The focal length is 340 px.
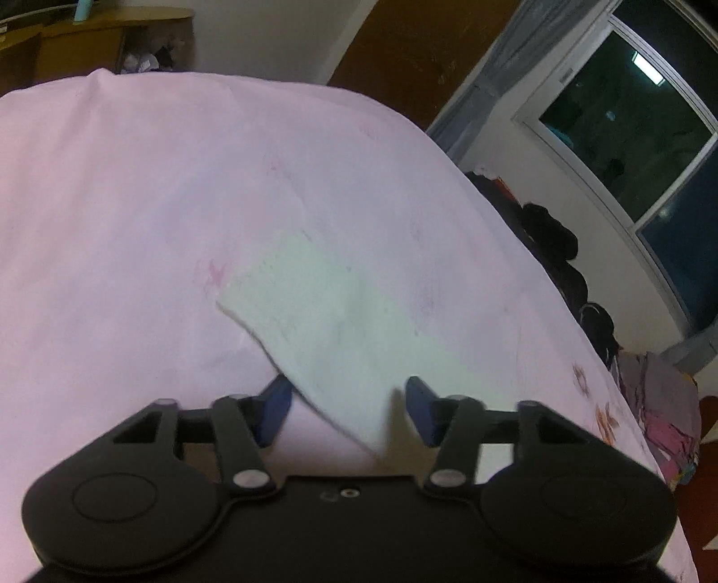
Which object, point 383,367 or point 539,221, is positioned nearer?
point 383,367

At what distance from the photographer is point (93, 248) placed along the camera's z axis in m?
0.13

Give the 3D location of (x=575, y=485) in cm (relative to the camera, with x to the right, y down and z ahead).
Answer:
(4.6, 3.7, 5.0)

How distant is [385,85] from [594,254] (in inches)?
65.56

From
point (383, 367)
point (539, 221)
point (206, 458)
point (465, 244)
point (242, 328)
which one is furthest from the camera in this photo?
point (539, 221)

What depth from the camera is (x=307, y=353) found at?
170mm

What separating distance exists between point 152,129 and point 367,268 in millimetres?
190

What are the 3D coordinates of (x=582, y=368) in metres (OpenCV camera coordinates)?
(0.288, 0.081, 0.340)

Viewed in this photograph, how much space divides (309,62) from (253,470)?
2656mm

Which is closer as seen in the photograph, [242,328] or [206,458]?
[206,458]

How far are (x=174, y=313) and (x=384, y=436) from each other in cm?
12.2

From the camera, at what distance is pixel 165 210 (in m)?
0.17

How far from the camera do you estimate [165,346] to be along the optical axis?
0.13 meters

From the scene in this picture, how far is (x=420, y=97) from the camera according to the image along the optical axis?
1744 mm

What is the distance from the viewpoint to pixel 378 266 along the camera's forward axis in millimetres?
238

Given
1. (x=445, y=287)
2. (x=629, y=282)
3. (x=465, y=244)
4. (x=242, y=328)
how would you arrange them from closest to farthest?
(x=242, y=328) → (x=445, y=287) → (x=465, y=244) → (x=629, y=282)

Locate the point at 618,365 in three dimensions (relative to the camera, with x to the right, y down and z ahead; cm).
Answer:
(140.0, 32.2, 131.7)

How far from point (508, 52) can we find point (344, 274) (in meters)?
1.83

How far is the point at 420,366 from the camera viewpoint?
20.6 cm

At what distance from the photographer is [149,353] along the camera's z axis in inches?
5.00

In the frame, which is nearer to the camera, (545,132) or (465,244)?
(465,244)

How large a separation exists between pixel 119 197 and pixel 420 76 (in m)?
2.12

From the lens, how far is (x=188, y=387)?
13.0 centimetres
